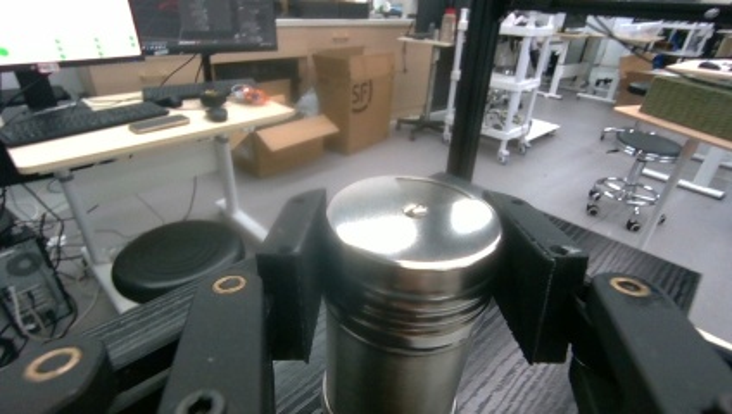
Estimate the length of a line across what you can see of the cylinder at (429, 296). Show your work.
Actual size ≈ 3.3 cm
Opposite edges: (326, 294), (487, 298)
Apparent size = √((487 − 326)² + (298 − 294)²) = 161 px
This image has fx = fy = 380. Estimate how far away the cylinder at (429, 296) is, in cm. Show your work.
Distance = focal length × actual size ÷ apparent size = 380 × 3.3 ÷ 161 = 7.8 cm
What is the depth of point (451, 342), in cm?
7.5
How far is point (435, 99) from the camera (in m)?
3.330
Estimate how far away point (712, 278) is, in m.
1.640
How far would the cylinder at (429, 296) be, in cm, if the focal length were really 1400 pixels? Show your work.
Distance = focal length × actual size ÷ apparent size = 1400 × 3.3 ÷ 161 = 28.7 cm
